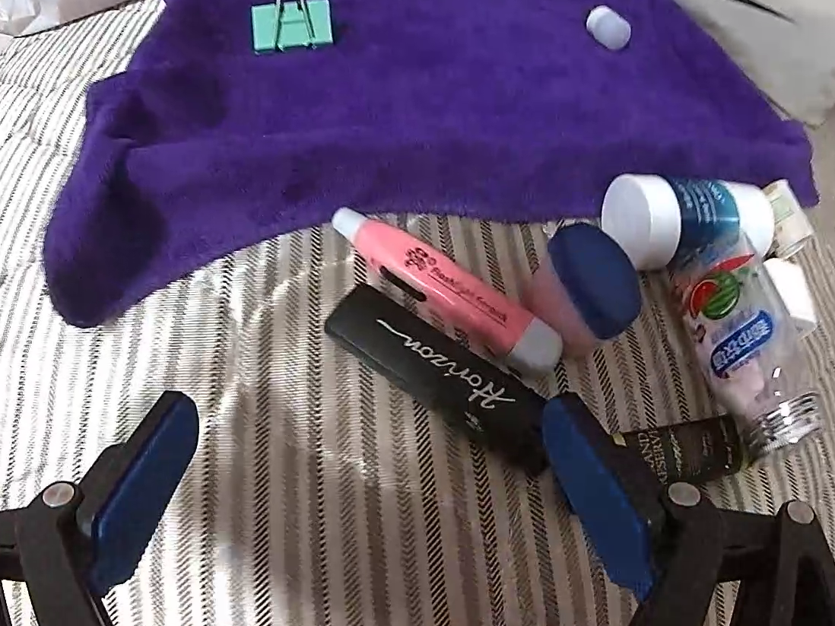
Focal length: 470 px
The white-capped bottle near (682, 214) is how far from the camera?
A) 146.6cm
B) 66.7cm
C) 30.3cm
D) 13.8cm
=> D)
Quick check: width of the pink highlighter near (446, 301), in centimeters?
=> 1.8cm
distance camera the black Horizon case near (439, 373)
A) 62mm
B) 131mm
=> B)
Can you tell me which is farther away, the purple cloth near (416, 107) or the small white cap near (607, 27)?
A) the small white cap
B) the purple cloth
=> A)
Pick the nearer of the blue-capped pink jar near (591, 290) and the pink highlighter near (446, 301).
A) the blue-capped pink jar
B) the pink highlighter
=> A)
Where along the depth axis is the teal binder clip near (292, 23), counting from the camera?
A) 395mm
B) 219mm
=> B)
